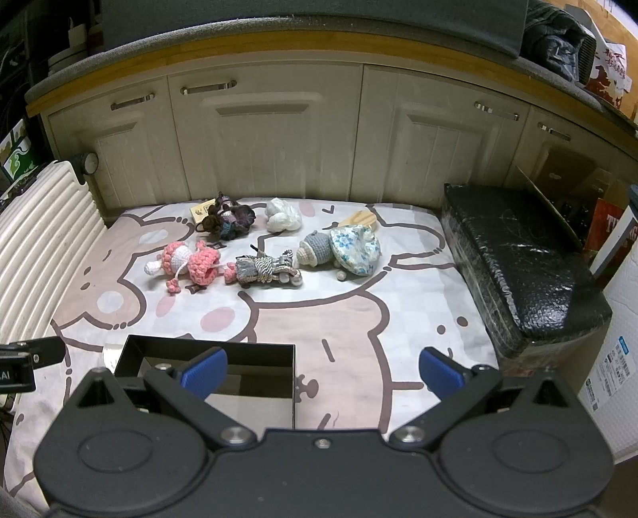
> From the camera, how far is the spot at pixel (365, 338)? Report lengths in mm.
366mm.
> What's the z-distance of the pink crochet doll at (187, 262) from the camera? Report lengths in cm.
41.9cm.
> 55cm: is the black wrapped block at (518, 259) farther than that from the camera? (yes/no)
No.
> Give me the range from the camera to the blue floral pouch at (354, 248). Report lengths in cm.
43.5cm.
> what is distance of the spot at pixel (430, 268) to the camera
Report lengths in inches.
18.1in.
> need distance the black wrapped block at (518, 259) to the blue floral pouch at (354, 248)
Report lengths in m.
0.250m.
